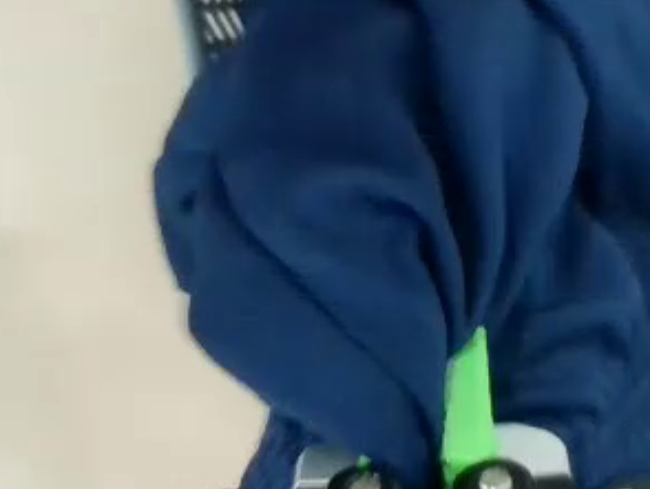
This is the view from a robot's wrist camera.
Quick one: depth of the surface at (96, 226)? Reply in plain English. The surface at (96, 226) is at a depth of 528 millimetres.
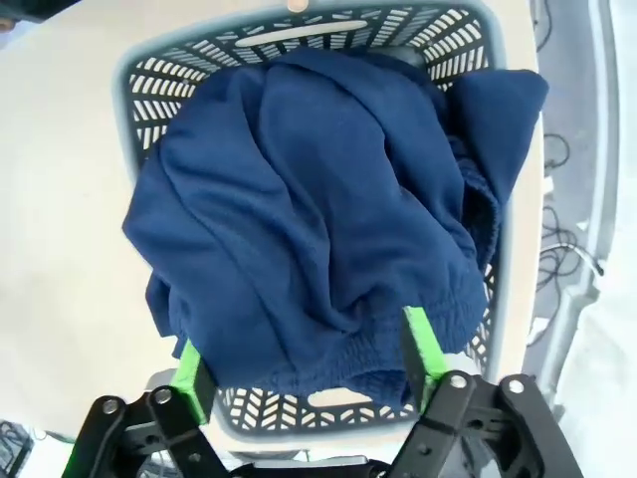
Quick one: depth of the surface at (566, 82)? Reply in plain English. The surface at (566, 82) is at a depth of 1034 millimetres.
